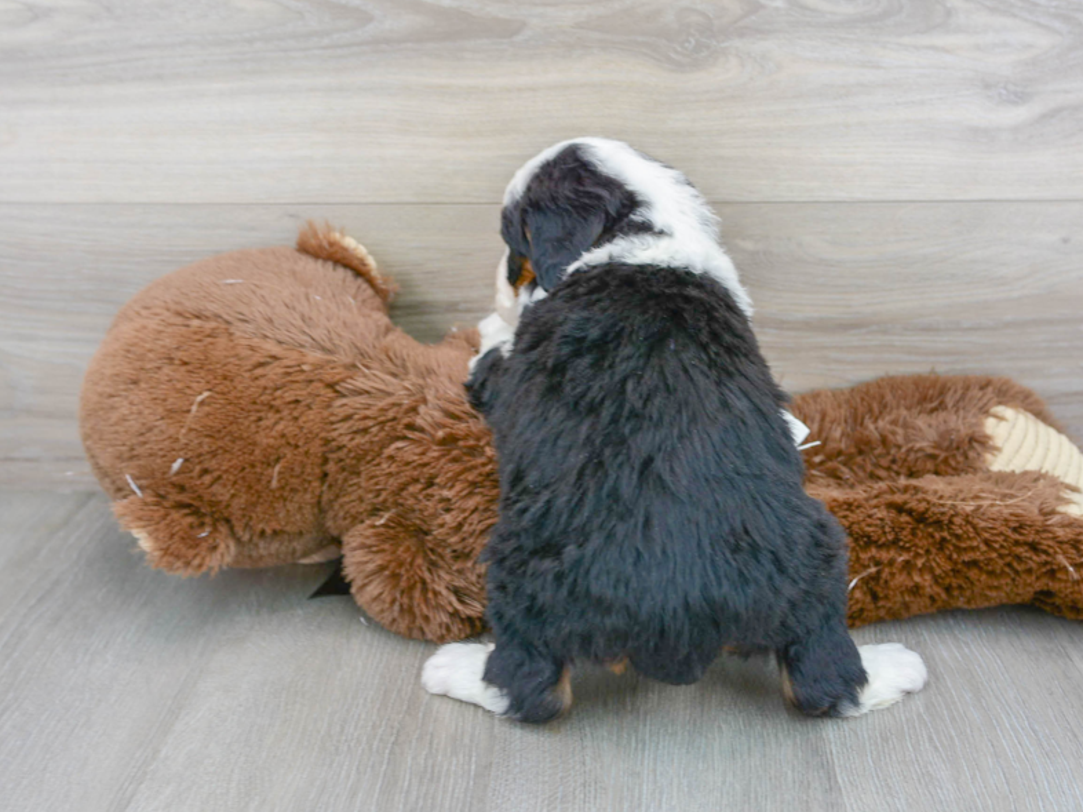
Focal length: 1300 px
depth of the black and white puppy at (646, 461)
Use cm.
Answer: ~60.5 cm
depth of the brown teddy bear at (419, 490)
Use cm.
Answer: ~71.0 cm
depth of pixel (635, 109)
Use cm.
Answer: ~79.4 cm
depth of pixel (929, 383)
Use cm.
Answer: ~83.5 cm
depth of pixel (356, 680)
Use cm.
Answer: ~70.0 cm
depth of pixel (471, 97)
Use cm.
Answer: ~79.2 cm
